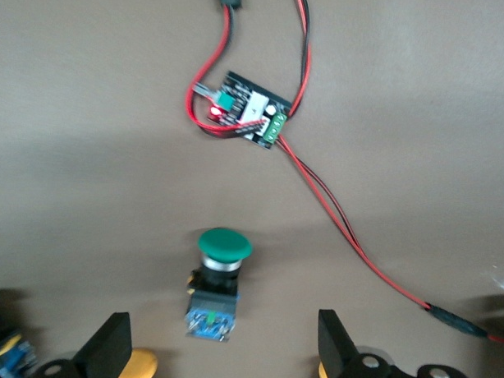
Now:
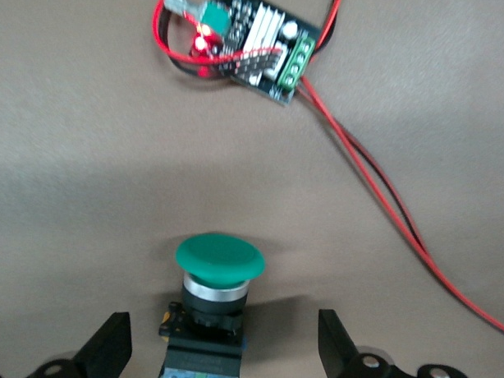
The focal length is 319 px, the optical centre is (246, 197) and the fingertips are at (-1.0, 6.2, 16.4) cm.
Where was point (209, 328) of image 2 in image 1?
[217, 286]
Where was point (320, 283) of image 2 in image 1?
[288, 260]
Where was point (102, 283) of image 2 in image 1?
[149, 256]
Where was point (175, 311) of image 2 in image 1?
[195, 276]
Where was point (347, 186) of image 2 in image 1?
[307, 201]
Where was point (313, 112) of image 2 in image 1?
[286, 154]
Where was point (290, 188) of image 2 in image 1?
[270, 201]
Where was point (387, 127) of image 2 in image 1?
[334, 164]
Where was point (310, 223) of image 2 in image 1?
[282, 223]
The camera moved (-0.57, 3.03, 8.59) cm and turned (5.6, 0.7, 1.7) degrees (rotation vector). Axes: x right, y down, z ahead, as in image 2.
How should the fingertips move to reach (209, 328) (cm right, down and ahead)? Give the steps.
In image 1: (217, 286)
Lens distortion: small
Corrected for the turn = (217, 286) rotated by (-5.6, -0.7, -1.7) degrees = (215, 322)
Shift in x = 215 - 209 = 6 px, too small to triangulate
Depth ≈ 13.9 cm
Right of the camera = (x - centre x) × depth / focal length = (209 - 246) × 13.9 / 319 = -1.6 cm
Down from the camera = (y - centre y) × depth / focal length = (328 - 197) × 13.9 / 319 = 5.7 cm
Offset = (right, down, depth) - fingertips = (-1.6, 5.7, 13.9) - (-1.0, 6.2, 16.4) = (-0.6, -0.5, -2.5) cm
Between the fingers? yes
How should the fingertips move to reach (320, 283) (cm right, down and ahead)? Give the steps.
In image 1: (288, 260)
Lens distortion: small
Corrected for the turn = (288, 260) rotated by (-5.6, -0.7, -1.7) degrees = (287, 292)
Shift in x = 287 - 320 = -33 px
Pixels from centre = 287 - 246 = 41 px
Depth = (focal length × move right - pixels from centre × move ahead) / shift = (319 × (-0.57) - 41 × 8.59) / (-33) = (-181.83 - 352.19) / (-33) = -534.02 / (-33) = 16.2 cm
Right of the camera = (x - centre x) × depth / focal length = (320 - 246) × 16.2 / 319 = 3.8 cm
Down from the camera = (y - centre y) × depth / focal length = (283 - 197) × 16.2 / 319 = 4.4 cm
Offset = (right, down, depth) - fingertips = (3.8, 4.4, 16.2) - (-1.0, 6.2, 16.4) = (4.8, -1.8, -0.2) cm
Between the fingers? maybe
